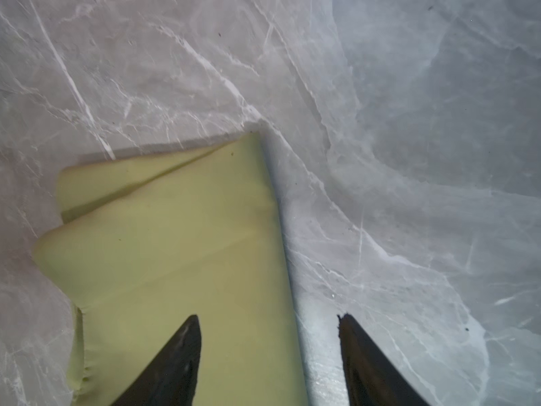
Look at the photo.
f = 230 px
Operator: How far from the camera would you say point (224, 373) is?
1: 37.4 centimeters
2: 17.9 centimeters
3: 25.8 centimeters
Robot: 2
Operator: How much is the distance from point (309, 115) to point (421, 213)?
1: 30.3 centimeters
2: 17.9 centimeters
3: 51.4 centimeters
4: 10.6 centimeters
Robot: 4
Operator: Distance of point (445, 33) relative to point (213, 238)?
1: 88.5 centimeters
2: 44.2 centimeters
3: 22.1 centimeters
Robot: 3
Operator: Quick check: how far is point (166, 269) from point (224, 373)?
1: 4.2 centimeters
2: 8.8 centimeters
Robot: 2
